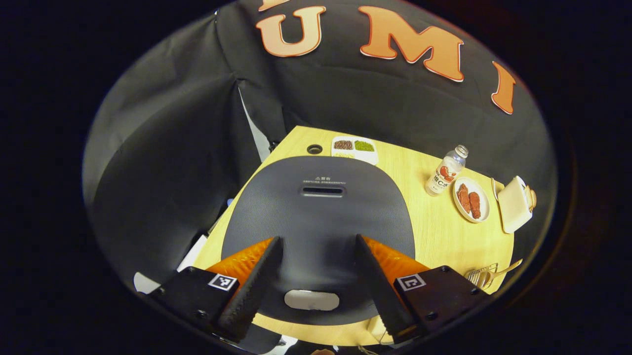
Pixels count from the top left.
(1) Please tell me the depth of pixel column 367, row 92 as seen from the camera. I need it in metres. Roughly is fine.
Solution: About 0.46 metres.
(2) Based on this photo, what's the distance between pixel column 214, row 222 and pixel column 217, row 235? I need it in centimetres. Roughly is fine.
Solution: About 67 centimetres.
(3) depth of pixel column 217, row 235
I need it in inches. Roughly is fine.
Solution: About 14 inches.
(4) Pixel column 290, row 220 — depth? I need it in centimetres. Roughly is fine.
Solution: About 18 centimetres.
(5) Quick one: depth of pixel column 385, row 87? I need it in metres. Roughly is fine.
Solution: About 0.41 metres.
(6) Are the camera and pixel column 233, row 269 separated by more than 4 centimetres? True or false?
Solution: True.
